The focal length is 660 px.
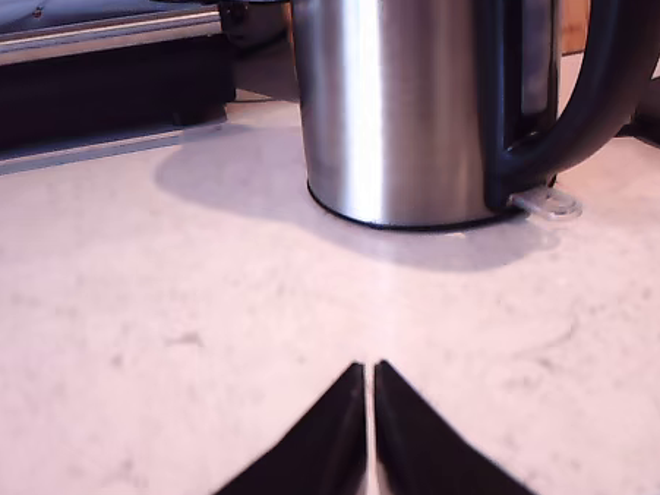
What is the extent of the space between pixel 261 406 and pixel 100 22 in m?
0.355

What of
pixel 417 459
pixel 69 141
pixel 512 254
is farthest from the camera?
pixel 69 141

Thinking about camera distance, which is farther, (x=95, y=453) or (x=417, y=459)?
(x=95, y=453)

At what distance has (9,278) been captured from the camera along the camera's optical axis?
1.175 feet

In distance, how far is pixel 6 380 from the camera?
28.3cm

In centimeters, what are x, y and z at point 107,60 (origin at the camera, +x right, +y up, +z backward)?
(-16.6, 14.0, -50.2)

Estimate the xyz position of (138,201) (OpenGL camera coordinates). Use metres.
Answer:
(-0.123, 0.030, -0.429)

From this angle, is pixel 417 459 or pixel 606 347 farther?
pixel 606 347

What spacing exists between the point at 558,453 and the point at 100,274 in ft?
0.800

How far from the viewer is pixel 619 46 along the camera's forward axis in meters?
0.242

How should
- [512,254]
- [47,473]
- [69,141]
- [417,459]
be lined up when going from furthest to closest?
[69,141], [512,254], [47,473], [417,459]

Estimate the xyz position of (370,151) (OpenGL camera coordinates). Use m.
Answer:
(0.021, 0.049, -0.337)

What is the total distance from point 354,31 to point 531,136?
0.318 feet

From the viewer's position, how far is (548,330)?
0.887 feet

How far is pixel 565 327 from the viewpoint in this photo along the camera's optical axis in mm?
271

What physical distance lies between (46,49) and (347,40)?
268 mm

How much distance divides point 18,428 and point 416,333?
0.159 m

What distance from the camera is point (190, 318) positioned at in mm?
307

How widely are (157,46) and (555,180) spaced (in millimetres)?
310

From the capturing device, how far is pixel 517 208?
14.21 inches

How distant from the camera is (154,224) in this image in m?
0.396

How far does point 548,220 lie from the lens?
1.146 feet

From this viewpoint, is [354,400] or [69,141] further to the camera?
[69,141]
